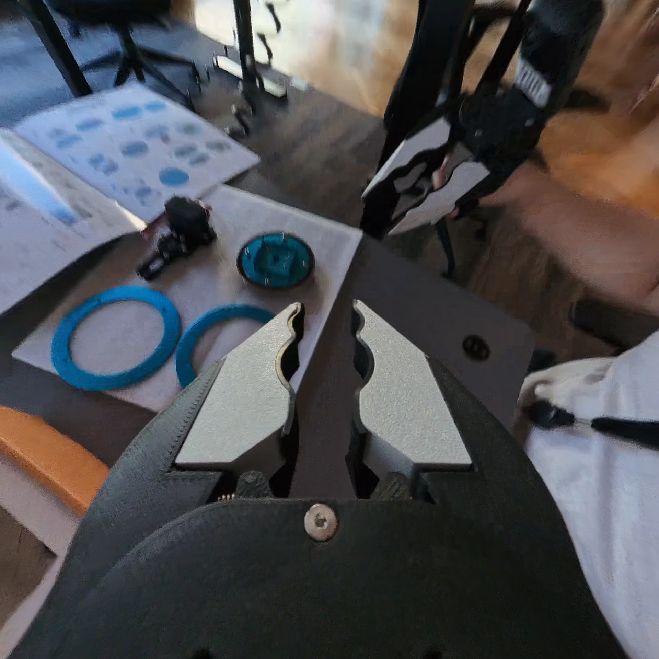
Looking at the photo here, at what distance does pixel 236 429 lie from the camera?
0.071 m

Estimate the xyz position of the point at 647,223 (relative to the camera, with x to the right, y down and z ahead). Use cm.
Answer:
(35.5, -11.8, 30.9)

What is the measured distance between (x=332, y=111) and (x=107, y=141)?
1.845 m

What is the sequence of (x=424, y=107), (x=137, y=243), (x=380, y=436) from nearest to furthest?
(x=380, y=436) < (x=137, y=243) < (x=424, y=107)

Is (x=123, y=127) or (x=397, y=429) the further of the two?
(x=123, y=127)

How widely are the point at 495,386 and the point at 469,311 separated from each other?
99 mm

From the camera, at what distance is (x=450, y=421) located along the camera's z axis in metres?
0.073

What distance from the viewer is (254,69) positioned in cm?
176.8

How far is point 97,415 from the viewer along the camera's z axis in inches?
10.25

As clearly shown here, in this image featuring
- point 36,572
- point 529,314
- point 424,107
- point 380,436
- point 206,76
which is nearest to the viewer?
point 380,436

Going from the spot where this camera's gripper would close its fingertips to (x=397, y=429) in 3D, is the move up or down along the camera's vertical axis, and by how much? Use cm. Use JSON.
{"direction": "down", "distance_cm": 4.0}

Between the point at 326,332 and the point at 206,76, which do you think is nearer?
the point at 326,332

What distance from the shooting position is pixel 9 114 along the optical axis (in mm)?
1436

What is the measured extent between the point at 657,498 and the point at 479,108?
352 mm

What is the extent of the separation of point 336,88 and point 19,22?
2.132 metres

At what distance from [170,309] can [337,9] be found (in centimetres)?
375.1

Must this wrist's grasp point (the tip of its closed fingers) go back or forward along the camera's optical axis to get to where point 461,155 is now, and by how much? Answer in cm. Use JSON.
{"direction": "forward", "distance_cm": 13.9}

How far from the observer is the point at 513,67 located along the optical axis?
1489mm

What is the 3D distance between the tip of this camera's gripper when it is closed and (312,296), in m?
0.192

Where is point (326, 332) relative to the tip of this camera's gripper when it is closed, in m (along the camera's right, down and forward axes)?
(-0.002, 0.018, 0.171)

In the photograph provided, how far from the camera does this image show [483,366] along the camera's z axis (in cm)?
32.7

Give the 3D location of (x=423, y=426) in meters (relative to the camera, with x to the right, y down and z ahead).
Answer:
(0.024, 0.025, 0.072)

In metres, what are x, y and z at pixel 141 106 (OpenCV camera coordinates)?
(-0.312, -0.370, 0.458)

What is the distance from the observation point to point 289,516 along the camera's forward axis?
5.1 cm

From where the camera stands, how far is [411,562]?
45 mm

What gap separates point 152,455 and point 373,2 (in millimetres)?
4276

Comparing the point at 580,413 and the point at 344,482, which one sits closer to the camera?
the point at 344,482
